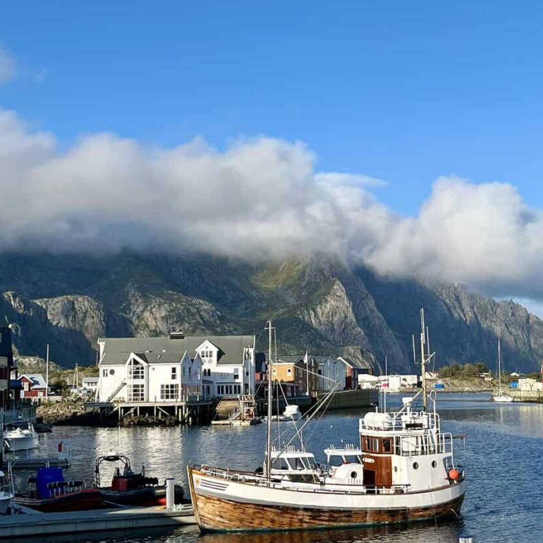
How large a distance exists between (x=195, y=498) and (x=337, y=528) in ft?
29.1

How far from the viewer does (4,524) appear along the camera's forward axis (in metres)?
47.8

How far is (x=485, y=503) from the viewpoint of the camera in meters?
61.5

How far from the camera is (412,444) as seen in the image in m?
53.3

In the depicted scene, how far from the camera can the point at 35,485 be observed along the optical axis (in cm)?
6073

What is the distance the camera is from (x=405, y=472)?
172 ft

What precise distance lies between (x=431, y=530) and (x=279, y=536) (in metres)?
9.83

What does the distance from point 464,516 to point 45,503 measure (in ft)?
93.1

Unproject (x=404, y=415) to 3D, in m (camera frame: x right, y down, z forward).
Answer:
(9.01, 9.74, 55.06)

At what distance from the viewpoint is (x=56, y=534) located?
48.7m

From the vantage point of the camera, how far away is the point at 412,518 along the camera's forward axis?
52.0 meters

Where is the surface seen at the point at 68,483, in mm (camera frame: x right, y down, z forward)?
(-14159, 14770, 56866)

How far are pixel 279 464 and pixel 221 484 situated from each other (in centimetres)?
956

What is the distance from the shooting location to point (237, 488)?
4842cm

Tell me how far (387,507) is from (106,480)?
3317 cm

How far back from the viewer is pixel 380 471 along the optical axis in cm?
5316

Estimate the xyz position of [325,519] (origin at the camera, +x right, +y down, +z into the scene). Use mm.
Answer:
(3272, 15121, 49715)

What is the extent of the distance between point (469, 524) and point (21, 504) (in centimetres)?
2977
